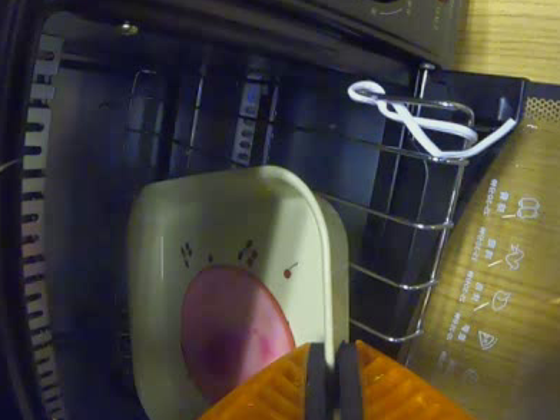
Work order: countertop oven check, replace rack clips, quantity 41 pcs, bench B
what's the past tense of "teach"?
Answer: It's "taught"
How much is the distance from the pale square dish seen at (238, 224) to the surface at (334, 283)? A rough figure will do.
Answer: That's roughly 6 cm.
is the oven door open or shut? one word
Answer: Open
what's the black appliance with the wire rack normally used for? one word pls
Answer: Baking
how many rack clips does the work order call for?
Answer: 41 pcs
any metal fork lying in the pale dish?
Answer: No, no fork there
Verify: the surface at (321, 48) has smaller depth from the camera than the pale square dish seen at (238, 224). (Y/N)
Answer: Y.
